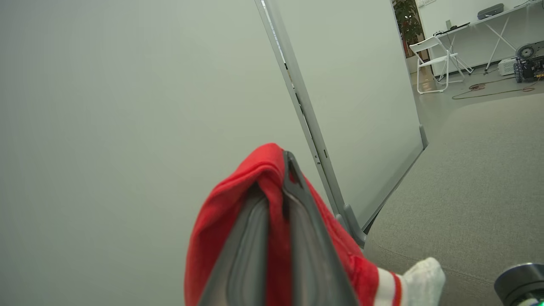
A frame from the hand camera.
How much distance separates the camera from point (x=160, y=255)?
It's about 17.9 in away.
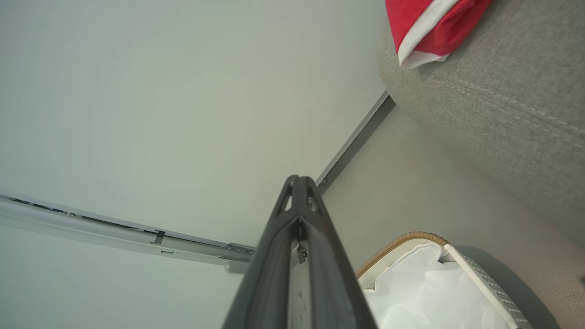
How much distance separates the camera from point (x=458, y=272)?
It's about 14.2 in away.
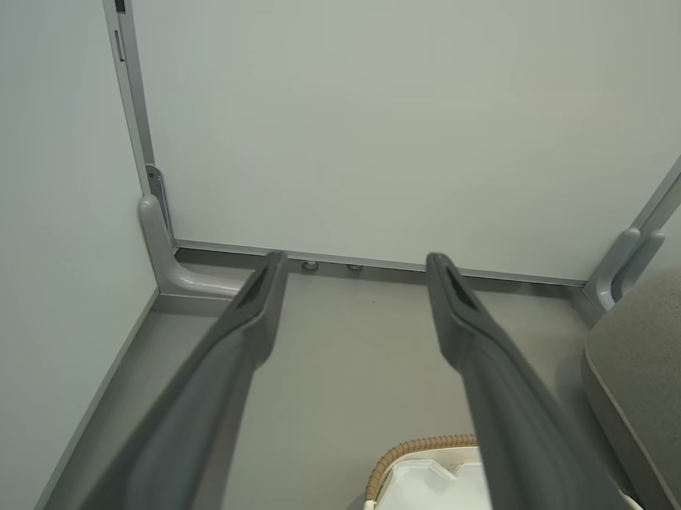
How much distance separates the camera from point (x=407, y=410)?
It's about 22.7 in away.
